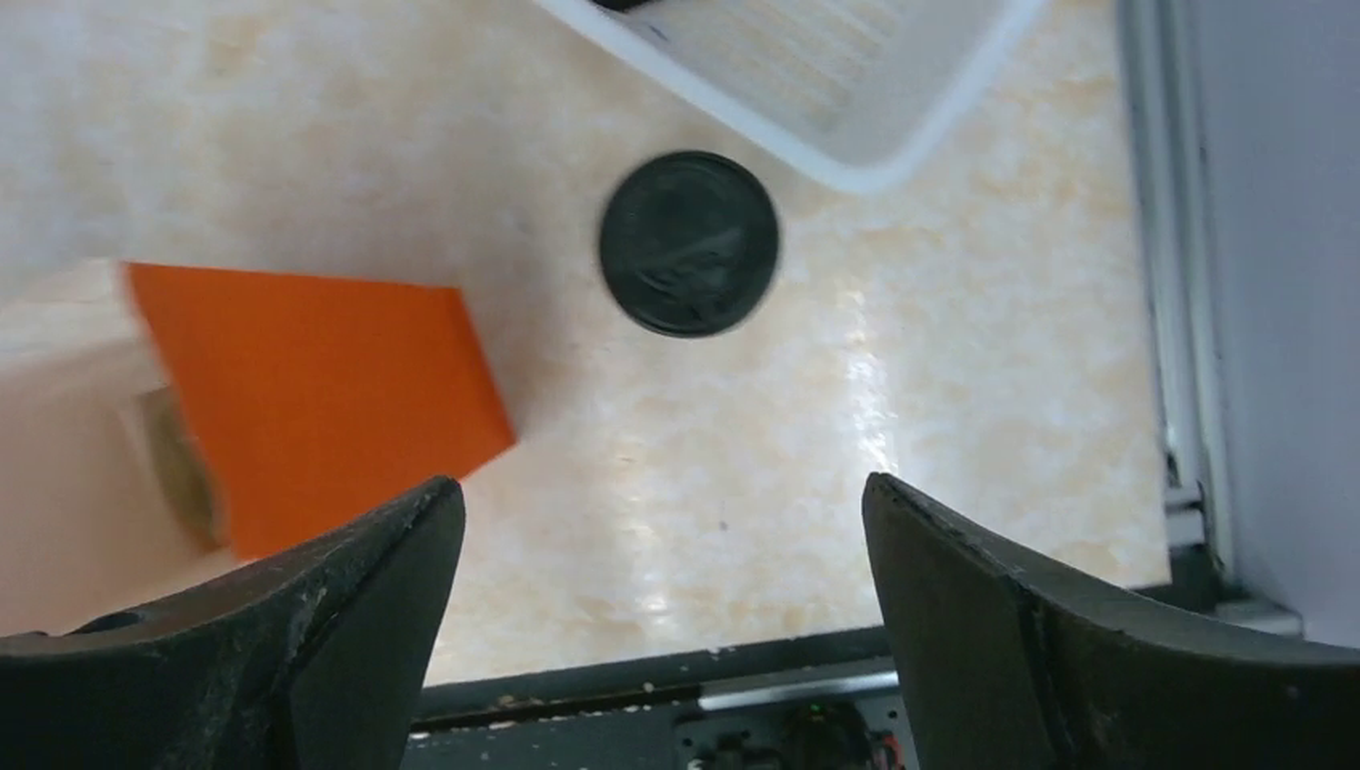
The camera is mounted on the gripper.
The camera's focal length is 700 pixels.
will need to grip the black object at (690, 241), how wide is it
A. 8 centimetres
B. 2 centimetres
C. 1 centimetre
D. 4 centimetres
A
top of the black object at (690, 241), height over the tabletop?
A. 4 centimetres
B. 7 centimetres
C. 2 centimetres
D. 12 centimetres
D
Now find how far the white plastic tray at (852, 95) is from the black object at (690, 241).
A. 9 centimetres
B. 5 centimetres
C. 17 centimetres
C
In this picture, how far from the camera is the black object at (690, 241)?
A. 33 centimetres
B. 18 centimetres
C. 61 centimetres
A
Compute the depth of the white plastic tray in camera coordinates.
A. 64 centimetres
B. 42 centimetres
B
